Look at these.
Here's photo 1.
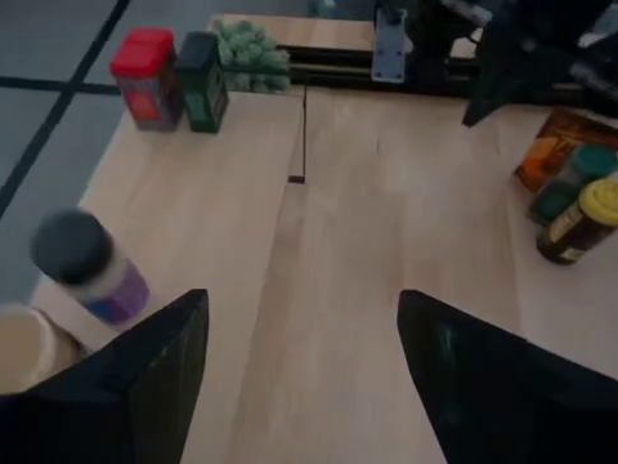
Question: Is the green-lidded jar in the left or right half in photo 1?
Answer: left

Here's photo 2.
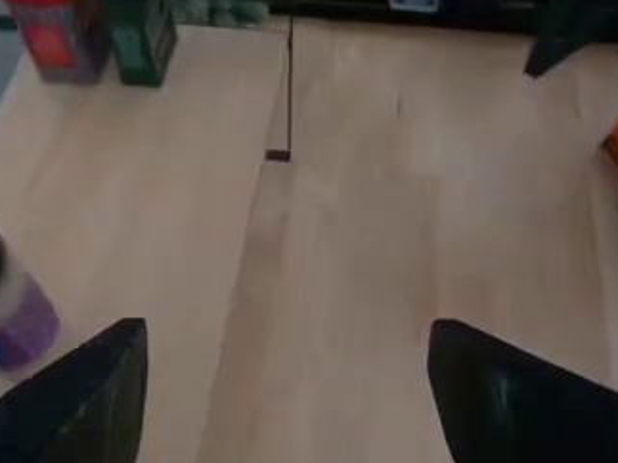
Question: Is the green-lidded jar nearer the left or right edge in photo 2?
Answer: left

